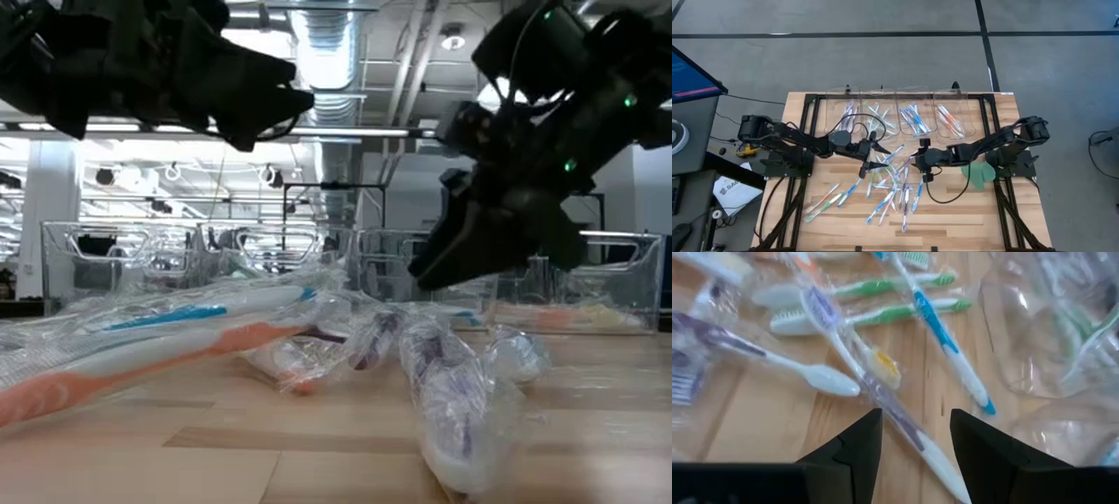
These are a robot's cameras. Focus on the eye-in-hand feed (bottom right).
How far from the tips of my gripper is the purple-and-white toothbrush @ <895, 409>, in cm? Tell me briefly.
The purple-and-white toothbrush @ <895, 409> lies roughly 5.0 centimetres from the fingertips.
